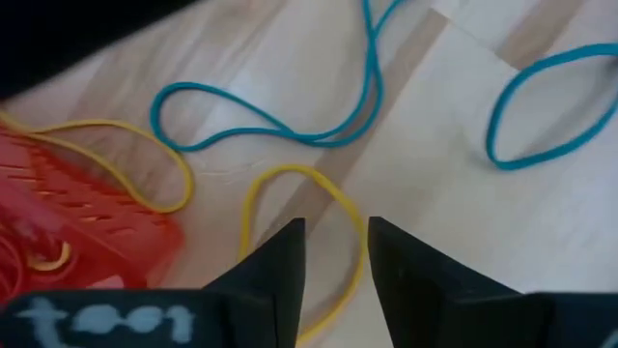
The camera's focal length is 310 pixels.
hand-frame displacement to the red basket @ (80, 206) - 8 cm to the left, 2 cm up, 1 cm back
